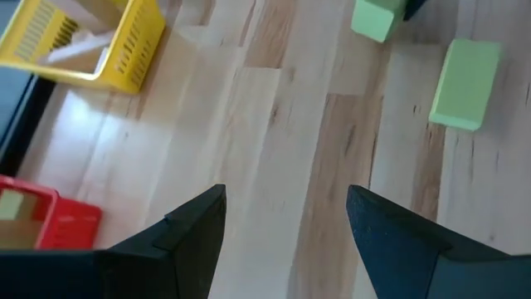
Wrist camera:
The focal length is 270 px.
For the red bin at (70, 218) to end up horizontally centred in the image, which way sideways does it need to move? -> right
Would the green block at (473, 56) have to shift to the right or to the left to be centred horizontally in the shot? -> left
With the yellow bin at (39, 30) as the goal, is the required motion of the green block at (473, 56) to the left or to the right in the image? -> left
In the image, does the red bin at (70, 218) appear up or down from the green block at (473, 56)? -> down
Moving forward 19 centimeters, would the gripper's fingertips stop short of the green block at (473, 56)? -> no
